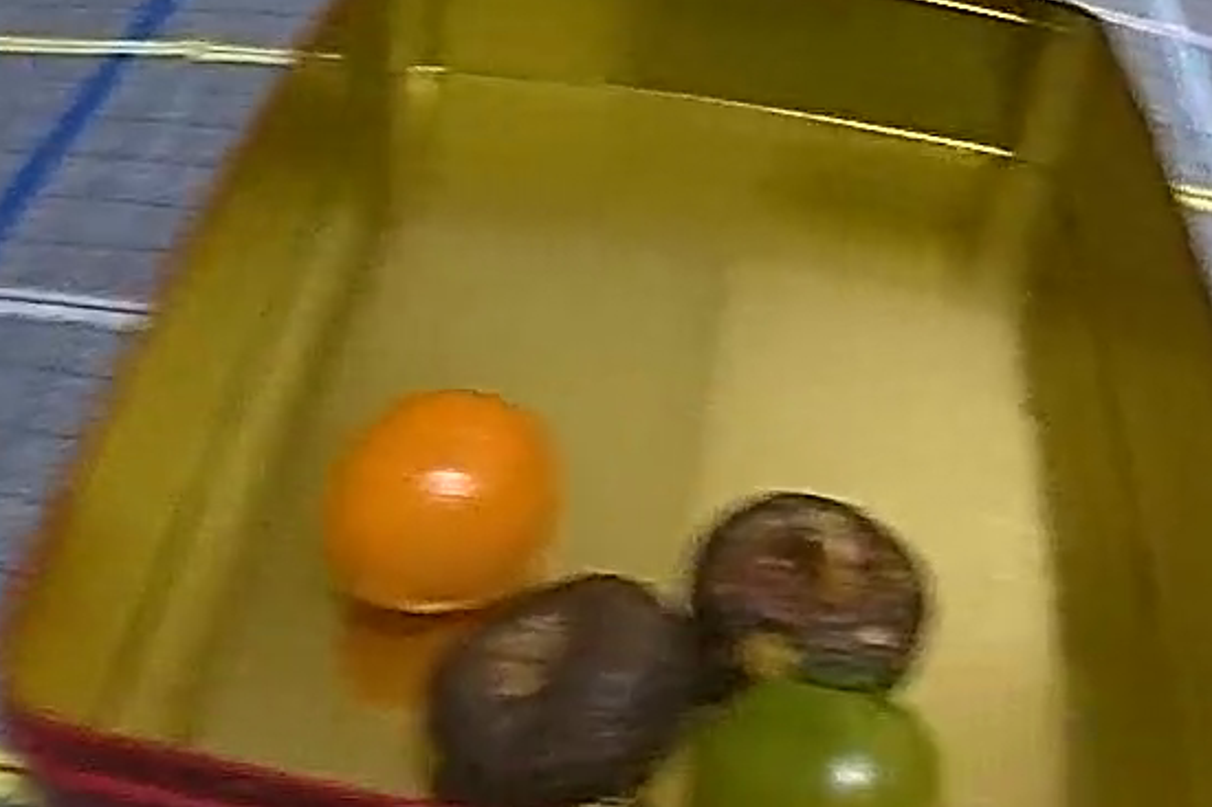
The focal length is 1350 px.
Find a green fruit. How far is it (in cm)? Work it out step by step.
Pixel: (810, 775)
Edge pixels: (689, 757), (938, 788)
Size in the image = √((938 − 689)² + (788 − 757)²) = 251 px
Real size ≈ 3.5 cm
Depth = focal length × real size / size in the image = 1350 × 3.5 / 251 = 18.8 cm
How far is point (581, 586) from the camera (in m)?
0.201
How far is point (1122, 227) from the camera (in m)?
0.264
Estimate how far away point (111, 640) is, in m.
0.202
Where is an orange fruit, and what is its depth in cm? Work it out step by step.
Pixel: (445, 495)
Edge pixels: (324, 501), (557, 501)
Size in the image = 557 − 324 = 233 px
Real size ≈ 3.7 cm
Depth = focal length × real size / size in the image = 1350 × 3.7 / 233 = 21.4 cm
